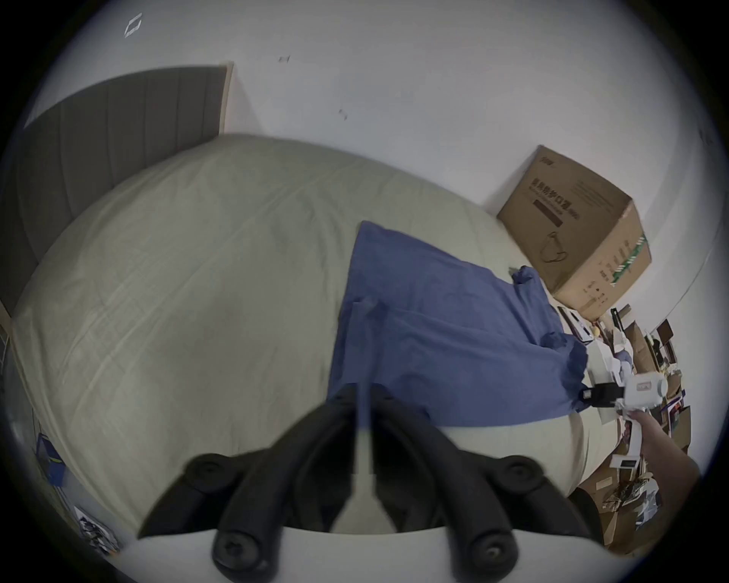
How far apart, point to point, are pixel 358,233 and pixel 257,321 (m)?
around 0.248 metres
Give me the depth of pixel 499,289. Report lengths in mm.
around 439 millimetres
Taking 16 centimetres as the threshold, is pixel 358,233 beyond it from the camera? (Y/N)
Y
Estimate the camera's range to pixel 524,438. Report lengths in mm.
around 217 millimetres
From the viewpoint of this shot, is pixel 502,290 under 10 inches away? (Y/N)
N
